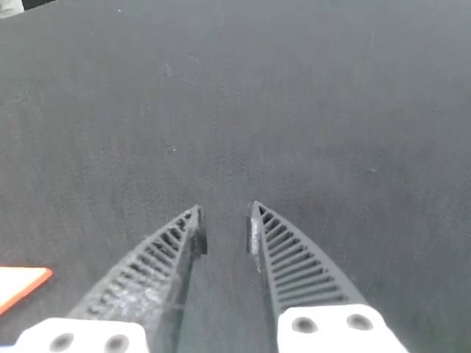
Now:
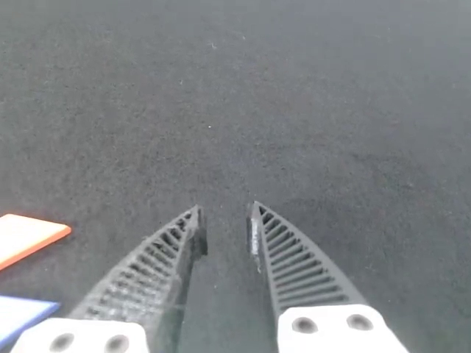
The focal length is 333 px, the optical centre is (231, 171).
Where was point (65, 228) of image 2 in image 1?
[46, 271]
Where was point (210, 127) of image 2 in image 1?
[176, 150]
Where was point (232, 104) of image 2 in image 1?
[195, 124]
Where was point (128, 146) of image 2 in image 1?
[99, 181]
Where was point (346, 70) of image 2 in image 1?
[301, 74]
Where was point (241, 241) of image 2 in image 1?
[218, 257]
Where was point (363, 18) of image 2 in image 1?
[312, 21]
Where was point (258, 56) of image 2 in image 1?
[216, 74]
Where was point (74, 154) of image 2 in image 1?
[47, 197]
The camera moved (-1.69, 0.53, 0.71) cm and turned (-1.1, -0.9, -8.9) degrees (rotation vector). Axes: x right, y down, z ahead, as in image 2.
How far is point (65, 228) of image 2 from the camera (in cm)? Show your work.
Same point in image 1: (46, 271)
Lens distortion: small
Without the rotation = (46, 271) rotated by (1.1, 0.9, 8.9) degrees = (41, 234)
Shift in x = 41 − 65 = -24 px
Pixels from centre = 41 − 231 = -190 px
Depth = (focal length × move right − pixels from centre × move ahead) / shift = (333 × (-1.69) − (-190) × 0.71) / (-24) = (-562.77 − (-134.9)) / (-24) = -427.87 / (-24) = 17.8 cm
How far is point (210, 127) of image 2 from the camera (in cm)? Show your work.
Same point in image 1: (176, 150)
Lens distortion: small
Without the rotation = (176, 150) rotated by (1.1, 0.9, 8.9) degrees = (186, 136)
Shift in x = 186 − 210 = -24 px
Pixels from centre = 186 − 231 = -45 px
Depth = (focal length × move right − pixels from centre × move ahead) / shift = (333 × (-1.69) − (-45) × 0.71) / (-24) = (-562.77 − (-31.95)) / (-24) = -530.82 / (-24) = 22.1 cm
